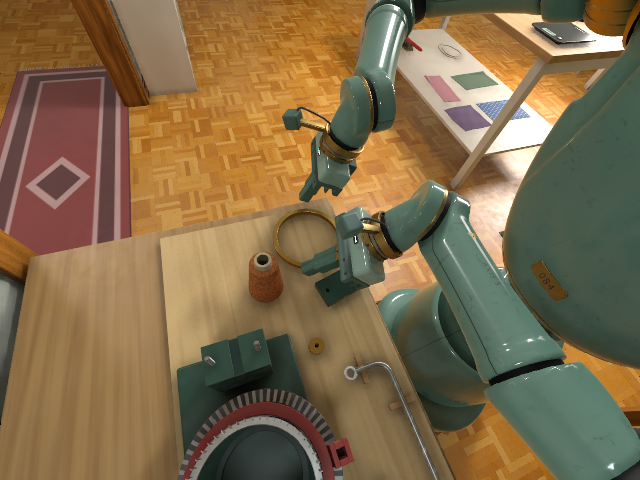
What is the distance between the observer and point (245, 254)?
20.71 inches

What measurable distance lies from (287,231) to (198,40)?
2619 mm

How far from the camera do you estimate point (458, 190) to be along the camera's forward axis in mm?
1763

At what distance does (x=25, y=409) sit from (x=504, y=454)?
1.378 metres

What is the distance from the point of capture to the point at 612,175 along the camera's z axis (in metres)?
0.338

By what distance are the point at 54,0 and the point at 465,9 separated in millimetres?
3659

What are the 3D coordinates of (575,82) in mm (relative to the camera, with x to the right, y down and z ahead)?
(2376, -1465, 2686)

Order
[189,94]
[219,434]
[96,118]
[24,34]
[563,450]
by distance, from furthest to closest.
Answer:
[24,34] > [189,94] > [96,118] > [219,434] > [563,450]

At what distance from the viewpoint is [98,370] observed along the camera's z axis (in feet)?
1.355

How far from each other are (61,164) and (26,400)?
1646 millimetres

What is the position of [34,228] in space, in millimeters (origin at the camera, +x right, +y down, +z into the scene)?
(-1317, -53, 1332)

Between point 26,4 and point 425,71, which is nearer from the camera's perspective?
point 425,71

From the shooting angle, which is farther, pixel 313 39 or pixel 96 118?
pixel 313 39

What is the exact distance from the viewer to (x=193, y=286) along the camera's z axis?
1.588 ft

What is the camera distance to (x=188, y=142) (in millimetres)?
1741

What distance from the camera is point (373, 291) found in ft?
4.419

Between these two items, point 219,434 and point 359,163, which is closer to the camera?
point 219,434

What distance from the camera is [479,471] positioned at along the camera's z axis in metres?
1.021

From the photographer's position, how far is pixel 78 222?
4.501 ft

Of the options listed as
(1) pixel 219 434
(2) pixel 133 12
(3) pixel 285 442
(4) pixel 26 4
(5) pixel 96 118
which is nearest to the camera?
(1) pixel 219 434

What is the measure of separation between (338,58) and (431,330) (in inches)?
97.64

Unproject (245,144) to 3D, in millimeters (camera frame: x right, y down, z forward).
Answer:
(-460, -590, 1784)

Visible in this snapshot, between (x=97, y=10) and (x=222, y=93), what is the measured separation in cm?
73.9
